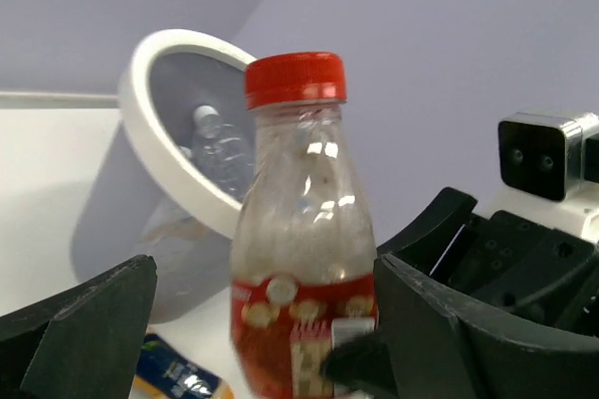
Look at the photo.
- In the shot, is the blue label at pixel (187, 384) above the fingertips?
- No.
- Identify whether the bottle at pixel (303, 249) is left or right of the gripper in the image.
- Right.
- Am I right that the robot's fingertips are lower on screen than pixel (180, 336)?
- No.
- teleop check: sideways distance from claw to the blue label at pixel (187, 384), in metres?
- Left 0.095 metres.
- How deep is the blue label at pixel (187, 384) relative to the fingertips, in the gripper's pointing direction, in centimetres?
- 4.7 centimetres.
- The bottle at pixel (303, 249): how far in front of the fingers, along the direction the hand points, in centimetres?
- 0.7 centimetres.
